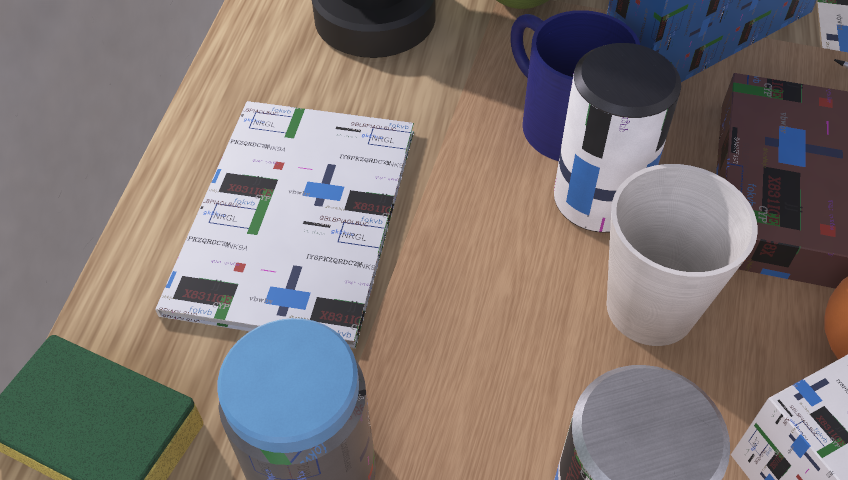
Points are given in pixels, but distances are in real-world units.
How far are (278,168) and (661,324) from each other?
0.969 ft

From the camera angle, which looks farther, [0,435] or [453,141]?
[453,141]

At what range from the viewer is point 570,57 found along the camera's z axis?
675 millimetres

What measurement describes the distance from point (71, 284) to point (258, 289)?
0.41 m

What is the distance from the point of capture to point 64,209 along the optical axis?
872mm

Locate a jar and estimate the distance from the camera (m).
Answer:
(296, 404), 0.412 m

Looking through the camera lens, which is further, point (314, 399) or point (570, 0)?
point (570, 0)

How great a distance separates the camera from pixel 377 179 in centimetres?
64.4

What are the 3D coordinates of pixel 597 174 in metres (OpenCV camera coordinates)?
(0.113, -0.043, 0.573)

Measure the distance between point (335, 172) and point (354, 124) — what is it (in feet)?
0.17

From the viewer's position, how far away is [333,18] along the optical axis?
0.72 m

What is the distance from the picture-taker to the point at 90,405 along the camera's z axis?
0.51 metres

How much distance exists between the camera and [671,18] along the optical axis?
63.8 centimetres

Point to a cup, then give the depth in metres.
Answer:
(676,237), 0.570 metres

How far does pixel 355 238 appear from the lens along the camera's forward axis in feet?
2.01

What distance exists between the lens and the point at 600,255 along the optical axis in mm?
612

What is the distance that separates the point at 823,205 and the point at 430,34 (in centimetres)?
34.5

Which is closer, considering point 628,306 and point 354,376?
point 354,376

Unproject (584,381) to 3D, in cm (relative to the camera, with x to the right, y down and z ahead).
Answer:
(10.1, 8.9, 55.3)
